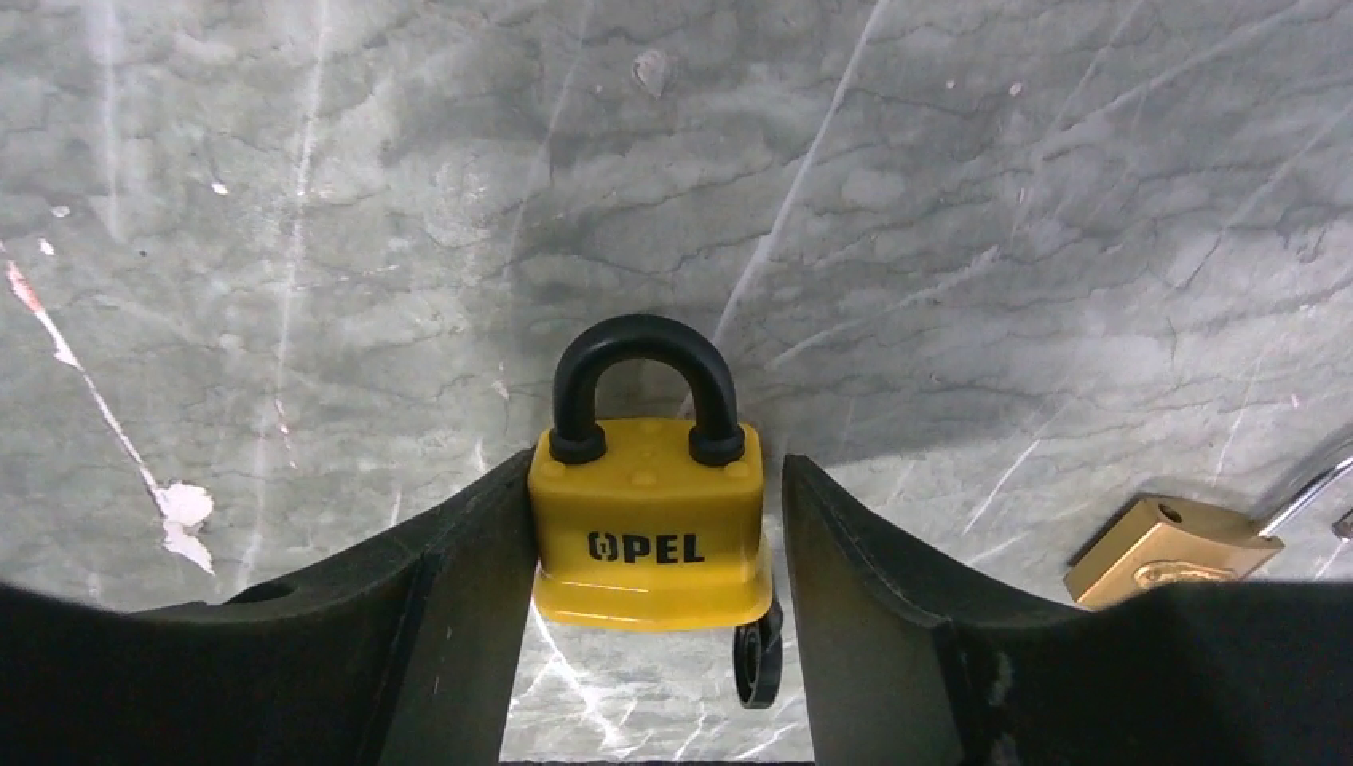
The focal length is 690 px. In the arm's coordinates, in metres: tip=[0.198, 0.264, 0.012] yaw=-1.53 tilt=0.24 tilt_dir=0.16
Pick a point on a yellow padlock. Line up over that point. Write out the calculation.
Yellow padlock: pixel (645, 485)
Going straight down, the gripper lands at: (662, 466)
Offset right in the picture ≈ -0.001 m
Offset up in the picture ≈ 0.014 m (measured in the arm's xy plane; from this camera angle, the point appears below the landing spot)
Picture right, in the arm's axes = (cos(yaw), sin(yaw)) = (cos(-1.53), sin(-1.53)) = (0.041, -0.999)
Picture up, in the arm's axes = (-sin(yaw), cos(yaw)) = (0.999, 0.041)
Move = offset right · picture right + offset up · picture up = -0.001 · (0.041, -0.999) + 0.014 · (0.999, 0.041) = (0.014, 0.002) m
Target = tip + move = (0.198, 0.264) + (0.014, 0.002) = (0.212, 0.266) m
Distance to move = √(0.014² + 0.002²) = 0.014 m
Lined up to begin with (within 0.02 m)? 0.014 < 0.02, so yes
